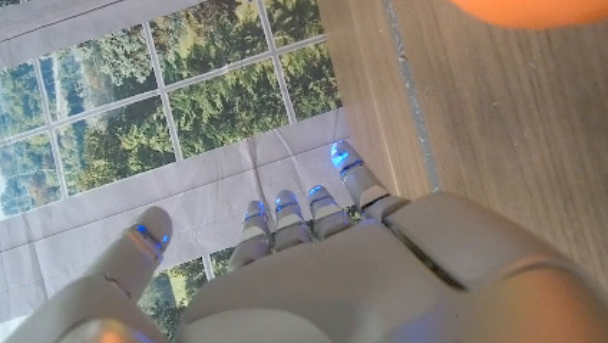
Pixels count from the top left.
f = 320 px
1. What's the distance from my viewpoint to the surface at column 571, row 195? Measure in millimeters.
150 mm
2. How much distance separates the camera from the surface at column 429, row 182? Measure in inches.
11.2 in
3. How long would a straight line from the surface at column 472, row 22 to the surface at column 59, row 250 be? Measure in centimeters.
61.2 cm
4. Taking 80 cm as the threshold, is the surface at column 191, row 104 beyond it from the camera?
no
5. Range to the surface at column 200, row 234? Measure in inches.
20.2 in
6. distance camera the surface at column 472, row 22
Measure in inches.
7.1 in
